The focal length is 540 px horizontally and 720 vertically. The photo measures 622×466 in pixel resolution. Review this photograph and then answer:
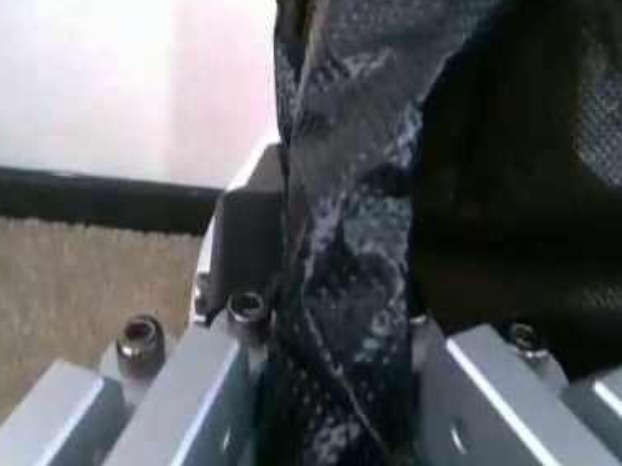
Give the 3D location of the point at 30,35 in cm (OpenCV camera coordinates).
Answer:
(-21.8, -11.5, 39.0)

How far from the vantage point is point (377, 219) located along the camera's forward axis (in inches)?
3.48

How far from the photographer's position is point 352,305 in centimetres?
8.8

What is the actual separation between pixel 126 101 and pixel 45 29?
8.3cm

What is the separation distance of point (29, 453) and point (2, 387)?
43.1 centimetres

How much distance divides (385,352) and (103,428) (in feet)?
0.144

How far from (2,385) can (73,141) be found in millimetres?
167

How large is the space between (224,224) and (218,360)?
4.0cm

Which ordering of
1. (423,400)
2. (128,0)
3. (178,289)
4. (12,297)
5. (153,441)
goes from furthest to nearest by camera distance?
(178,289) → (12,297) → (128,0) → (423,400) → (153,441)

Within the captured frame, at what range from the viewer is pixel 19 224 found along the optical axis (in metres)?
0.497

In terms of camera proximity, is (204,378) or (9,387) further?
(9,387)

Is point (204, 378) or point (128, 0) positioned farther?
point (128, 0)

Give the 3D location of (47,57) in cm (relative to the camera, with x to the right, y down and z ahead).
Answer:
(-21.2, -10.5, 40.4)

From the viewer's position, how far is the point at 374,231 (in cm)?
8.8

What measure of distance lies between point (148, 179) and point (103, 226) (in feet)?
0.211

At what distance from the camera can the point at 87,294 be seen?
1.626 feet

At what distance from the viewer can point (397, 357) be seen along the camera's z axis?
0.089 m

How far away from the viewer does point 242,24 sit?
1.395ft

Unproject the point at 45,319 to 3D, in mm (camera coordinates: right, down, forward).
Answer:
(-241, 60, 469)

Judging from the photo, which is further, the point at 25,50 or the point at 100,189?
the point at 100,189

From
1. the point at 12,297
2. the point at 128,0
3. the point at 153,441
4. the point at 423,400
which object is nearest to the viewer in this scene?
the point at 153,441

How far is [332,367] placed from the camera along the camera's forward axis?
86 millimetres

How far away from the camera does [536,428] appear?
0.074 metres
